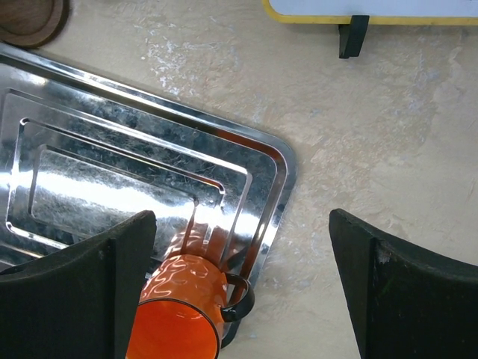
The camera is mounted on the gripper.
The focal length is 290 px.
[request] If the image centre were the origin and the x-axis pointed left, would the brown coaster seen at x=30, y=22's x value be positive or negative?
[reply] positive
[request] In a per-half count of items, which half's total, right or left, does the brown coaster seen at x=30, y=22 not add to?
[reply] right
